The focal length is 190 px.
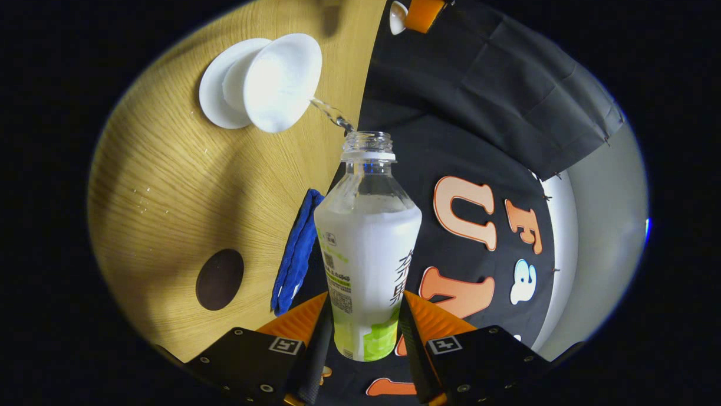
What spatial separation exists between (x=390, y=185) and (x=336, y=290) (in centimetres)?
7.3

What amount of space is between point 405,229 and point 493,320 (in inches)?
29.51

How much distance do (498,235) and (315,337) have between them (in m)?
0.79

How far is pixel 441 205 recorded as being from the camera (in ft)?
2.04

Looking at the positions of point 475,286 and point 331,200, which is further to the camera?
point 475,286

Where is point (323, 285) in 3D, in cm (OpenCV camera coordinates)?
(-11.0, 27.1, 49.3)

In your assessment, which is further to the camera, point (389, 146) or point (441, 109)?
point (441, 109)

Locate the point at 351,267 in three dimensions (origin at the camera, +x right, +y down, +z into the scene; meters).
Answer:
(-0.004, 0.035, 0.084)

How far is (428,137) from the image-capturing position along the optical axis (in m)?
0.74

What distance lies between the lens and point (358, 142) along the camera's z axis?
0.09 m

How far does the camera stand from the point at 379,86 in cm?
70.3

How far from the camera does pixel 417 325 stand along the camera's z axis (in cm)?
8.1

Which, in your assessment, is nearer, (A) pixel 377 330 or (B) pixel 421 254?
(A) pixel 377 330

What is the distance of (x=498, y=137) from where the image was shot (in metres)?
0.71

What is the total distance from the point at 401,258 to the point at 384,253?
1.2 cm

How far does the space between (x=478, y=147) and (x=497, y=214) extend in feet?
1.21

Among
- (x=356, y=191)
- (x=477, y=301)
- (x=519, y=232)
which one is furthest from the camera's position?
(x=519, y=232)

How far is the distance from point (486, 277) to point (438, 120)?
2.554 feet

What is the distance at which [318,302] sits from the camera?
0.11 metres

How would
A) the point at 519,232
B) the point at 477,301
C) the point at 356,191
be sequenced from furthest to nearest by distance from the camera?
the point at 519,232
the point at 477,301
the point at 356,191

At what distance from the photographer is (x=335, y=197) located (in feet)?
0.29

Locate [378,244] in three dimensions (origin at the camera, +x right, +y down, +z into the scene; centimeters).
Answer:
(0.8, 2.0, 7.9)

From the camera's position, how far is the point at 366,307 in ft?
0.30
